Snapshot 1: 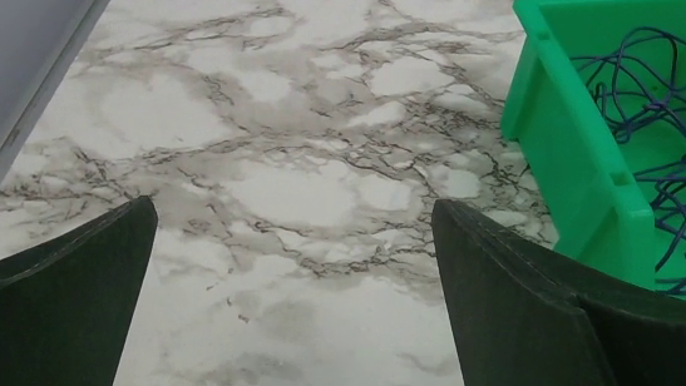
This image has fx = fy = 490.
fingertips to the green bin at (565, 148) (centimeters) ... 16.2
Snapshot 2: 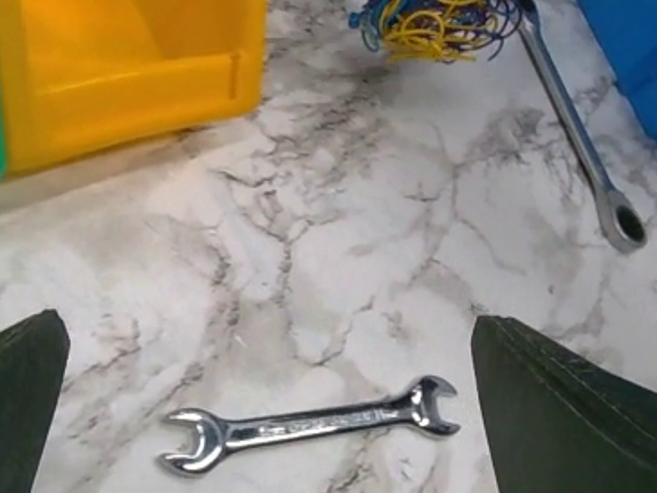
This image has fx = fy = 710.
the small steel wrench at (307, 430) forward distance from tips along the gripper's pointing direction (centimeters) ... 4.7
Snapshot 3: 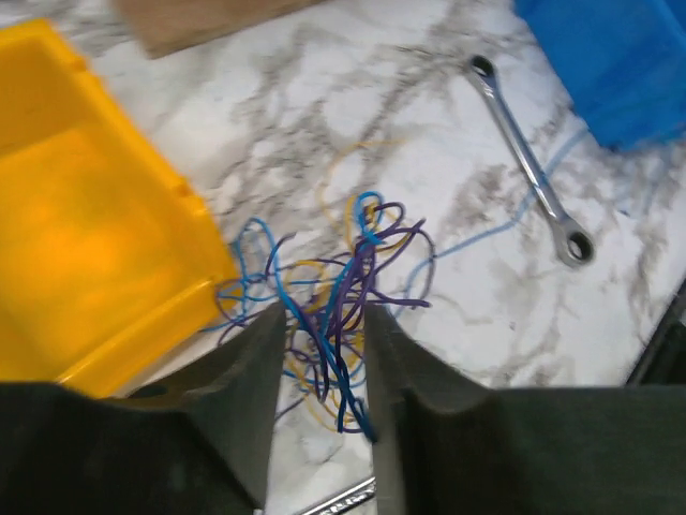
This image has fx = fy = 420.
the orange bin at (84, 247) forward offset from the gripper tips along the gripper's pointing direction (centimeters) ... 9.4
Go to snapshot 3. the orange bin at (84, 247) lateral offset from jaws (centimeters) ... 15.8 left
